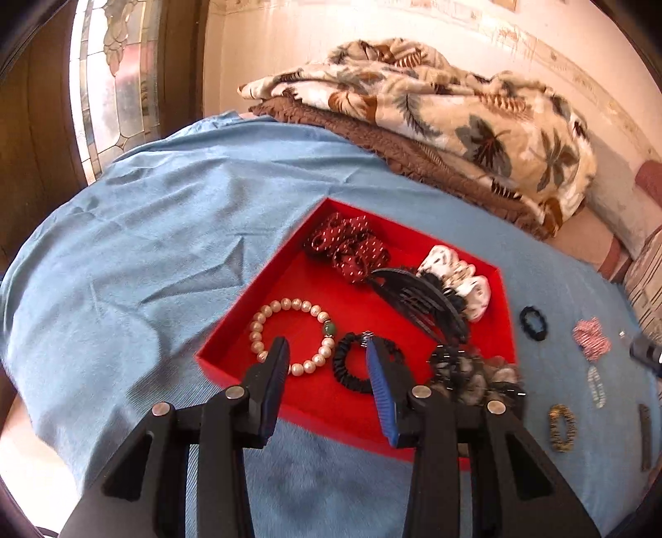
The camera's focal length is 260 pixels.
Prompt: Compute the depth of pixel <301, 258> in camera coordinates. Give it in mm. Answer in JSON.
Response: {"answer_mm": 256}

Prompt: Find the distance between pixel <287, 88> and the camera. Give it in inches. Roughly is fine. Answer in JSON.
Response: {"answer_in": 21}

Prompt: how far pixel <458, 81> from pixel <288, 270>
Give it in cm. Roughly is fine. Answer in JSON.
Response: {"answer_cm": 66}

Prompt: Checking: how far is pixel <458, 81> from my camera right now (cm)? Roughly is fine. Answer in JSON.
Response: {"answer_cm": 45}

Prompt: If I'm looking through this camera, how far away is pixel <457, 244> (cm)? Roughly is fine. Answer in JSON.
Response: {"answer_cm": 35}

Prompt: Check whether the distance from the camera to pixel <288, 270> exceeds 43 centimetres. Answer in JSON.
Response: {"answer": false}

